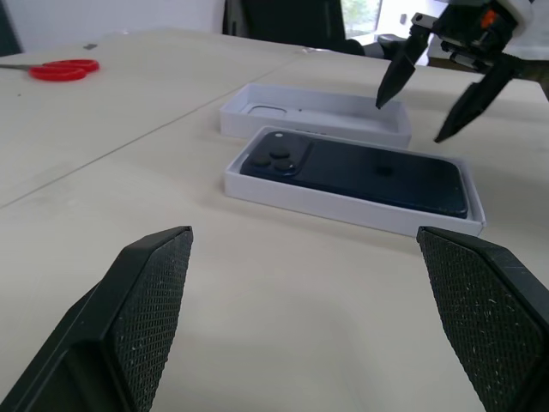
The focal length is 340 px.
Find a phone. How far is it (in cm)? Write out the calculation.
Position in the image: (311, 165)
Endpoints: (253, 150), (464, 192)
Apparent span = √((464 − 253)² + (192 − 150)²) = 215 px
Physical span ≈ 16.4 cm
Distance = focal length × physical span ÷ apparent span = 340 × 16.4 ÷ 215 = 25.9 cm
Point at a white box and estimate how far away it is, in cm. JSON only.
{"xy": [353, 210], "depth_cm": 23.4}
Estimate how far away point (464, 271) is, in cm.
7.9
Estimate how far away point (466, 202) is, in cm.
23.5
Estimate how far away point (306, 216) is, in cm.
24.5
